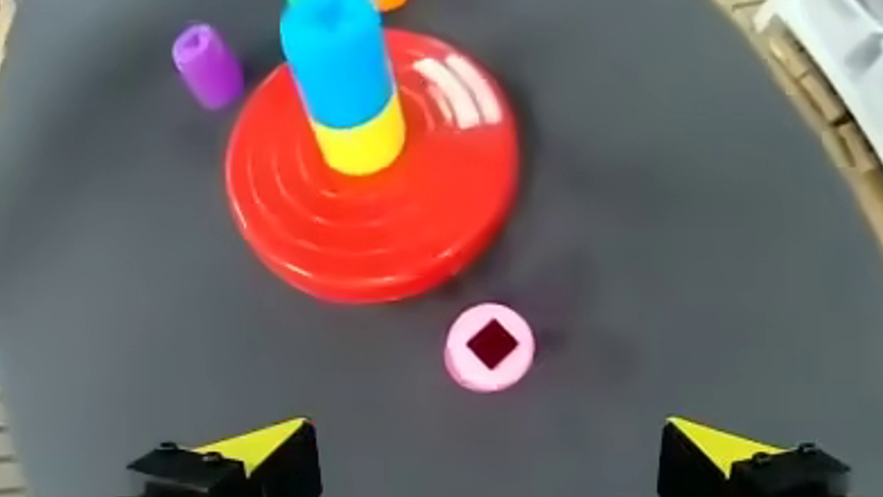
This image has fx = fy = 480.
In a photo editor, should I drag the purple cylinder at (204, 59) left or right to bring it horizontally closer to the pink cylinder at (491, 349)?
Options: right | left
right
To avoid crossing, the arm entering from the image's right edge should take which object, the purple cylinder at (204, 59) or the pink cylinder at (491, 349)?
Options: the pink cylinder | the purple cylinder
the pink cylinder
